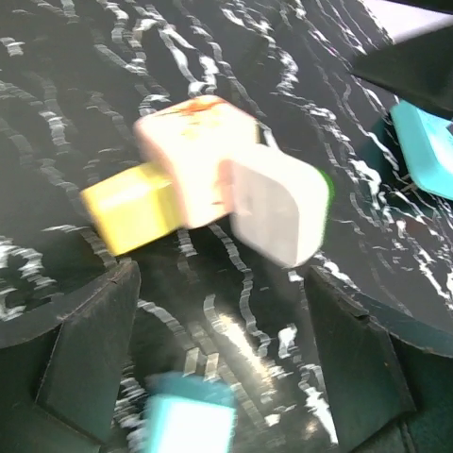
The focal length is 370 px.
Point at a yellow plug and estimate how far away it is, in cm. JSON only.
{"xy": [133, 208], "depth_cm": 20.6}
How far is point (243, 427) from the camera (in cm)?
22.5
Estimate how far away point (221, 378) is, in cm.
23.2
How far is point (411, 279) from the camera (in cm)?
34.8
